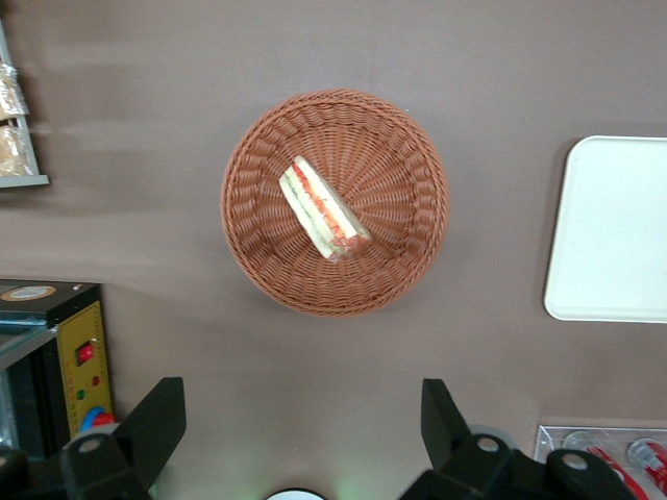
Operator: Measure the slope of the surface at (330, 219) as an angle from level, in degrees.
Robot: around 38 deg
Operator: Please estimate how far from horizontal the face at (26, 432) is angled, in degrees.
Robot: around 1 deg
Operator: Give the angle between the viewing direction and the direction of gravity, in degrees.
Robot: around 13 deg
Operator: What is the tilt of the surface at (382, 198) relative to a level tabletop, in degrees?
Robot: around 2 deg
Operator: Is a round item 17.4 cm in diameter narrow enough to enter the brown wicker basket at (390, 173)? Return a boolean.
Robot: true
